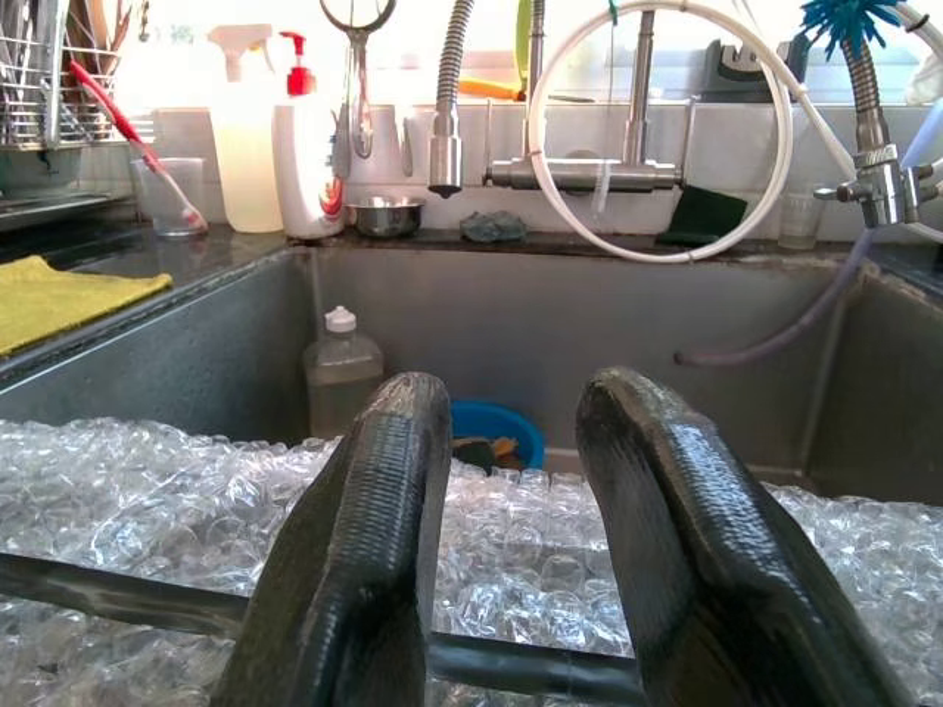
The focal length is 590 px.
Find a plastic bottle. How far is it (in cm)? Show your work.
Location: (302, 121)
Edge pixels: (292, 33), (314, 238)
Apparent size = √((314 − 292)² + (238 − 33)²) = 206 px
Physical size ≈ 19.6 cm
Depth = focal length × physical size ÷ apparent size = 590 × 19.6 ÷ 206 = 56.1 cm
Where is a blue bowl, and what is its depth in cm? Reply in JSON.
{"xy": [489, 420], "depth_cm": 63.3}
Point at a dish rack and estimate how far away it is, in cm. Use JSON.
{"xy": [47, 114], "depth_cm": 51.3}
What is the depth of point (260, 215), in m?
0.627
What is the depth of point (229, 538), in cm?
15.0
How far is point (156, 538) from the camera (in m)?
0.149
